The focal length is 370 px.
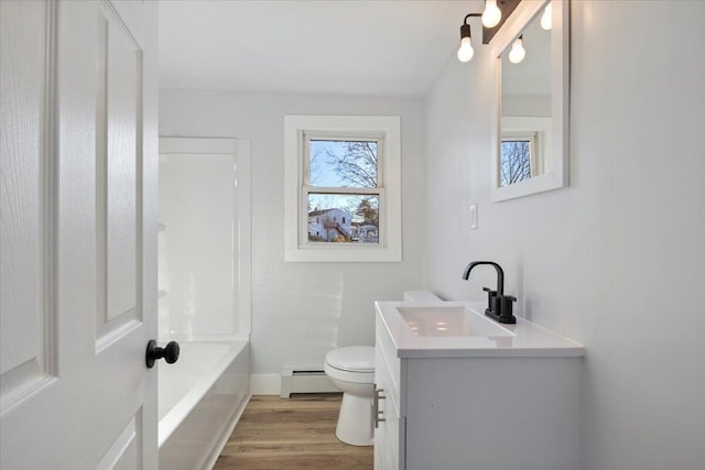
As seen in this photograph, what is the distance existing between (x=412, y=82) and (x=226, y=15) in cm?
126

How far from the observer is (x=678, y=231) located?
71cm

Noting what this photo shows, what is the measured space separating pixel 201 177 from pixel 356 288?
1410mm

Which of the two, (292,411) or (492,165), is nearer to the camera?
(492,165)

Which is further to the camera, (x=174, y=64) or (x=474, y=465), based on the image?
(x=174, y=64)

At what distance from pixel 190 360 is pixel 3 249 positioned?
2.47m

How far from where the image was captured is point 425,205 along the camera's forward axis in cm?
280

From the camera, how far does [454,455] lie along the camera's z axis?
3.09 feet

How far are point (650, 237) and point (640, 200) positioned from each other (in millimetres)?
83

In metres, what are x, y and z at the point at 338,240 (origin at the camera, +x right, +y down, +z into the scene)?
(-0.11, 0.04, 2.88)

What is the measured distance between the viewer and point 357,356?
225 centimetres

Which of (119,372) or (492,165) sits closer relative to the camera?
(119,372)

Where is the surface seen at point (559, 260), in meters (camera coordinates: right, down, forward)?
(0.61, 0.07, 1.10)

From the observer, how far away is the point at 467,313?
1.47 meters

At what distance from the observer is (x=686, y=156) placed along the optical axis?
69 cm

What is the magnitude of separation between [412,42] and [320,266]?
160cm

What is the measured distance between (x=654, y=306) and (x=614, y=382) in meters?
0.22

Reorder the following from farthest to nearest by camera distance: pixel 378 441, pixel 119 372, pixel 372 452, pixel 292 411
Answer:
pixel 292 411
pixel 372 452
pixel 378 441
pixel 119 372

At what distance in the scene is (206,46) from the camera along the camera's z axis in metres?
2.13

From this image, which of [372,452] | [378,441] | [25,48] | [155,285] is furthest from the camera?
[372,452]

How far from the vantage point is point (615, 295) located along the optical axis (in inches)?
34.6

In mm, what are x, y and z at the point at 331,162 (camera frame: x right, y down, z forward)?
(-167, -565, 2902)

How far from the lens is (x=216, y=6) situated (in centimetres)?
176
